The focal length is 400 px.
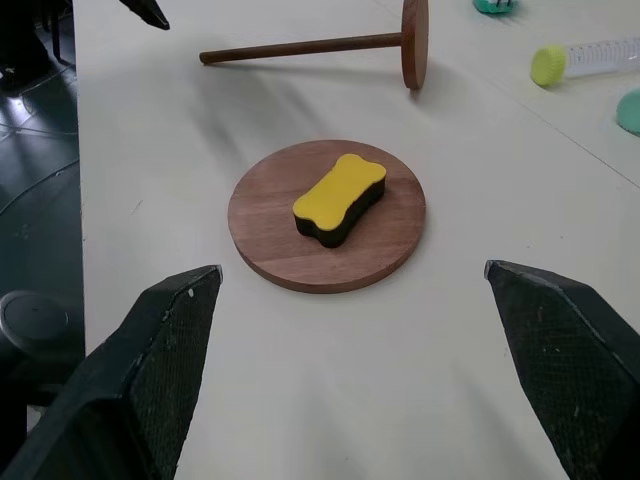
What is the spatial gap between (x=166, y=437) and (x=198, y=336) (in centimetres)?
2.2

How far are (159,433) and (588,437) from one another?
0.071m

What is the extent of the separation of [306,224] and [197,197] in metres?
0.104

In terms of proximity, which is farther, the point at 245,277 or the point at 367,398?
the point at 245,277

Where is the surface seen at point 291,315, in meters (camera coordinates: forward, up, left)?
(0.243, -0.046, 0.014)

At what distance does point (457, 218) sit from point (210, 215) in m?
0.180

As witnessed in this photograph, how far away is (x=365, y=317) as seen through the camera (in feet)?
0.788

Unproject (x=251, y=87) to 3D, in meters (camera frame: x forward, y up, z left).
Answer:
(0.401, 0.155, 0.064)

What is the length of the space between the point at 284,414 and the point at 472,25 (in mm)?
476

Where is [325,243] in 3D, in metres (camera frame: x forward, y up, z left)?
(0.255, -0.002, -0.007)

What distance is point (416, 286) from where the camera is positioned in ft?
0.822

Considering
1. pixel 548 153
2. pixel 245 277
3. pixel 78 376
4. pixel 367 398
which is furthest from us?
pixel 548 153

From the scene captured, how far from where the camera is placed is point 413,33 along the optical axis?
32.5cm

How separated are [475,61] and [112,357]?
17.84 inches

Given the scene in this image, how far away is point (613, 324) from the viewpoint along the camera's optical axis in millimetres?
66

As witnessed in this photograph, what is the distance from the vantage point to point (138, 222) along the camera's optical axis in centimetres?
29.7

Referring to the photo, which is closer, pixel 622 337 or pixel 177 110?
pixel 622 337

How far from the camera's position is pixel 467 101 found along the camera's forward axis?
370mm

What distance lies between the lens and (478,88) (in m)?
0.382

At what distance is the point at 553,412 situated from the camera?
0.074m

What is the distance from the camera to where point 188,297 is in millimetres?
80

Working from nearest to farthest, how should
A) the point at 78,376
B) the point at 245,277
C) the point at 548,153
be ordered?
the point at 78,376, the point at 245,277, the point at 548,153
